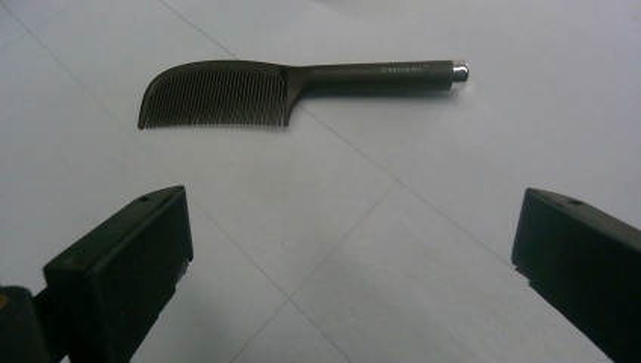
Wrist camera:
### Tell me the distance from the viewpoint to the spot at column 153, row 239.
The spot at column 153, row 239 sits 2.9 in from the camera.

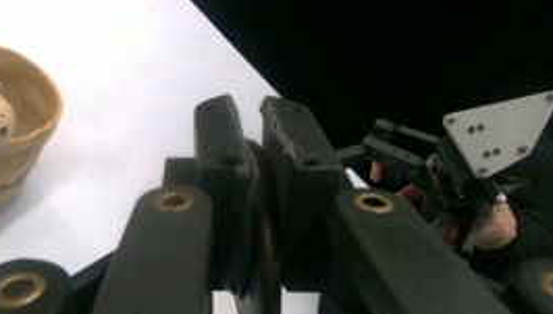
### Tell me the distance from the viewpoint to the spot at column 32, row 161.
The spot at column 32, row 161 sits 10.0 in from the camera.

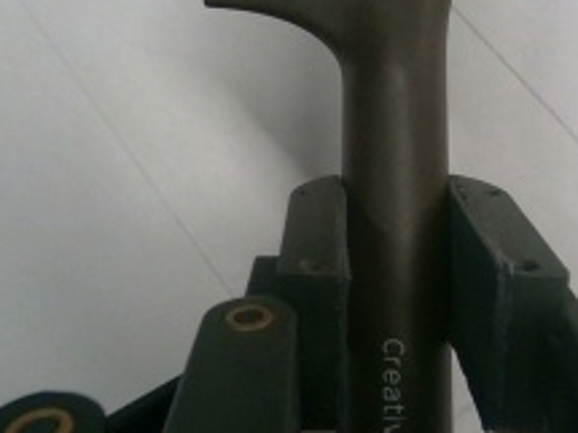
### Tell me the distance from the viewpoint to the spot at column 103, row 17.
The spot at column 103, row 17 sits 6.5 in from the camera.

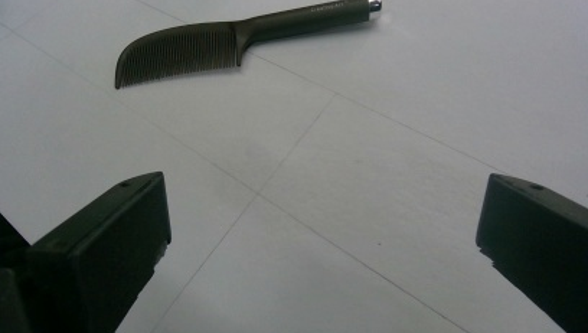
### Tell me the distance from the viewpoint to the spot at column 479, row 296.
The spot at column 479, row 296 sits 6.4 in from the camera.

